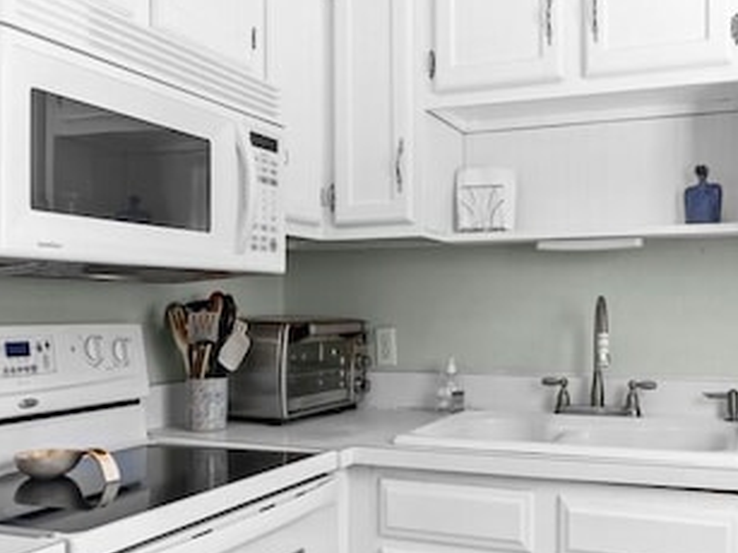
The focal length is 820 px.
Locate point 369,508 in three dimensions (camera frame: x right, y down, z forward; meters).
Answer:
(0.01, 0.53, 1.90)

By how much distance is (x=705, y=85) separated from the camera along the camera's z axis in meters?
1.88

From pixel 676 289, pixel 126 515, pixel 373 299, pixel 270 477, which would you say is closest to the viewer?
pixel 126 515

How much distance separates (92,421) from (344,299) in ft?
3.11

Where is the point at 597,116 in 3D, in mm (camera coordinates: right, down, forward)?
(646, -450, 2259)

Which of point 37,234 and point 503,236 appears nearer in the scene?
point 37,234

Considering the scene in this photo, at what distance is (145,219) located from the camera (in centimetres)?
164

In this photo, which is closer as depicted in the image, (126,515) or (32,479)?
(126,515)

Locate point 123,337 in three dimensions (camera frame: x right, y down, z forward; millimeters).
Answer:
(-579, 151, 2106)

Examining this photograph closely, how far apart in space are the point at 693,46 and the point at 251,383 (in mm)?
1416

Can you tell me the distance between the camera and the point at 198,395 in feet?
7.05

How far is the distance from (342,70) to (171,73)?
0.68 metres

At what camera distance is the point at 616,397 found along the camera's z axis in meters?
2.23

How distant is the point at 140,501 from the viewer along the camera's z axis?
4.78ft

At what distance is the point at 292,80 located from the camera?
2186 mm

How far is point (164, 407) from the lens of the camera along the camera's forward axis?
2.29 meters

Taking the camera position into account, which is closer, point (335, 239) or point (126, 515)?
point (126, 515)

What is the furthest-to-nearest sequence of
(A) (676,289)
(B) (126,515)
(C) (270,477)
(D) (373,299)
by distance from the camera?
(D) (373,299), (A) (676,289), (C) (270,477), (B) (126,515)

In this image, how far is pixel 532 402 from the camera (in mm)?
2350

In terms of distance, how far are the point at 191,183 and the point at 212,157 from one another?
81mm

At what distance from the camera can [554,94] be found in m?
2.04

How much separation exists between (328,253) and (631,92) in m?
1.16

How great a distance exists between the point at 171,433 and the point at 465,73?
1188mm
